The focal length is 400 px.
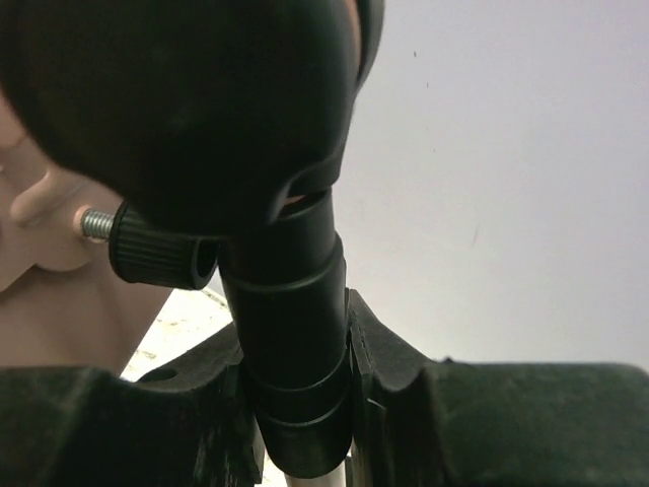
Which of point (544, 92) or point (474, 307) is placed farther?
point (474, 307)

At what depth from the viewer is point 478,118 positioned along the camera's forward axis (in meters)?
0.365

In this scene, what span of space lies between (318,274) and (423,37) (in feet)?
1.204

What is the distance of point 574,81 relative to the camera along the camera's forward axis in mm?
305

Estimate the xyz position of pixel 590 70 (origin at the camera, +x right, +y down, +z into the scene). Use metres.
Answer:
(0.198, -0.132, 0.296)

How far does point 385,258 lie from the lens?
512mm

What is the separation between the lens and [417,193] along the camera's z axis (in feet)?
1.447

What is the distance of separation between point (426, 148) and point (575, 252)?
0.171 m

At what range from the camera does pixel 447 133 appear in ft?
1.281

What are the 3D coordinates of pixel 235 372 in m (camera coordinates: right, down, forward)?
(-0.017, 0.024, 0.075)

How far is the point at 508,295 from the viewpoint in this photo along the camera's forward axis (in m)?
0.416

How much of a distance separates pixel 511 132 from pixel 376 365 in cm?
33.8

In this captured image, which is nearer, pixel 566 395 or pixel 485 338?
pixel 566 395

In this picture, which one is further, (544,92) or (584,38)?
(544,92)

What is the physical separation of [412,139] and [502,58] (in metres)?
0.114

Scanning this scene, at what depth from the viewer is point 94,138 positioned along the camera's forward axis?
0.130 feet

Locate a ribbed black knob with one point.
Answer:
(162, 254)

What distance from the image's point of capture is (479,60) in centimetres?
34.4
